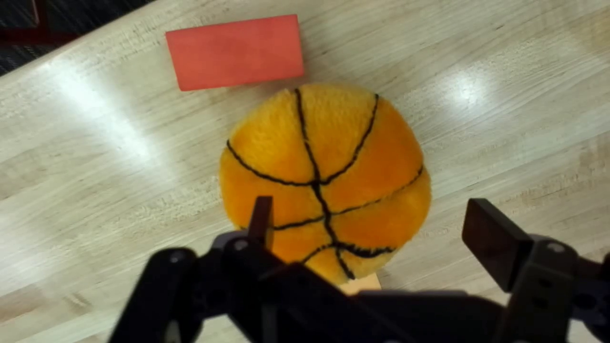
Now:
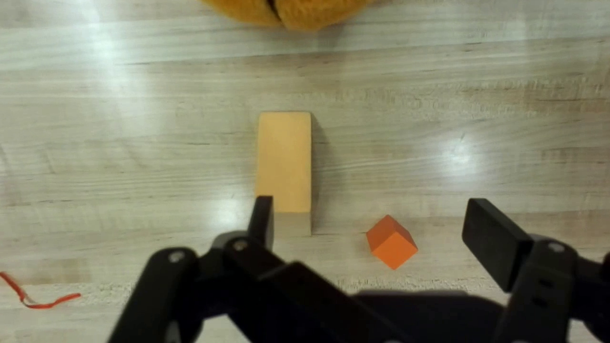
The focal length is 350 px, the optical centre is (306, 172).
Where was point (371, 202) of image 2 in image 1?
hidden
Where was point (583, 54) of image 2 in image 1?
[556, 161]
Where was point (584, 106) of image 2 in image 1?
[570, 190]
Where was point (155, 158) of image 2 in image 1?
hidden
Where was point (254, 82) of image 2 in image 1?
hidden
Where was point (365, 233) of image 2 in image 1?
hidden
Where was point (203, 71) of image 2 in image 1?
hidden
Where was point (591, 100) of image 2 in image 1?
[574, 184]
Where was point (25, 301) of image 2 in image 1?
out of view
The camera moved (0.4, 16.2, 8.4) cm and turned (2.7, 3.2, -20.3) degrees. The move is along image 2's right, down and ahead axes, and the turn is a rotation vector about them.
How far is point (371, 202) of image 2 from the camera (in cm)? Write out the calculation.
Same point in image 1: hidden, so can't triangulate
Depth by eye ≈ 28.5 cm
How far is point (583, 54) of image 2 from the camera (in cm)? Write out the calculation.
Same point in image 1: (556, 161)
Lens distortion: small
Without the rotation = (556, 161) rotated by (-2.7, -3.2, 20.3) degrees = (515, 259)
Shift in y = 259 - 54 = 205 px
Pixels from centre = 259 - 172 = 87 px
Depth = (focal length * move down - pixels from centre * move ahead) / shift = (350 * 16.2 - 87 * 8.4) / 205 = (5670 - 730.8) / 205 = 4939.2 / 205 = 24.1 cm
